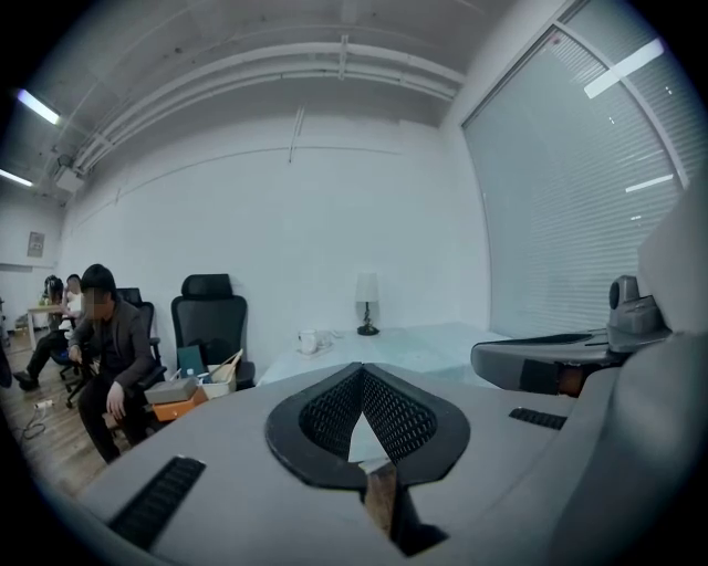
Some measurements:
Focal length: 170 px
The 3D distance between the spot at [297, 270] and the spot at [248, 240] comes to 41 centimeters.
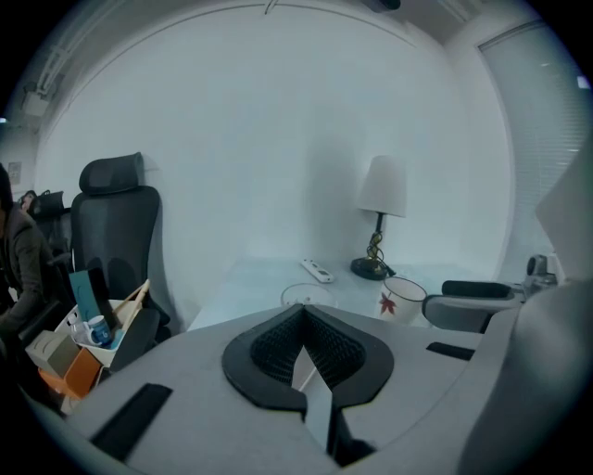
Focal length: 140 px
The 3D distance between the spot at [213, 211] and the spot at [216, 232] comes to 7 centimeters.
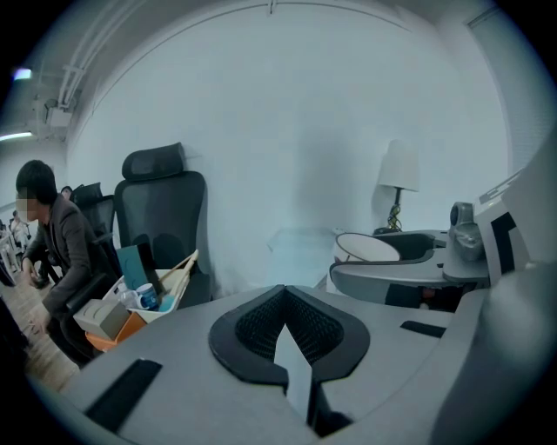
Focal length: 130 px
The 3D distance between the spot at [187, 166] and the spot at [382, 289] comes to 75 centimeters.
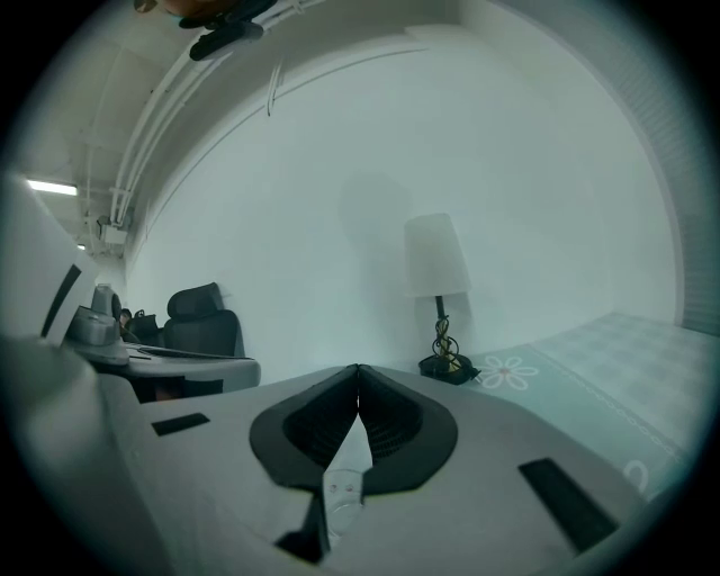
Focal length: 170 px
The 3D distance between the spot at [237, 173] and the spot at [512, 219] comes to 116 centimeters.
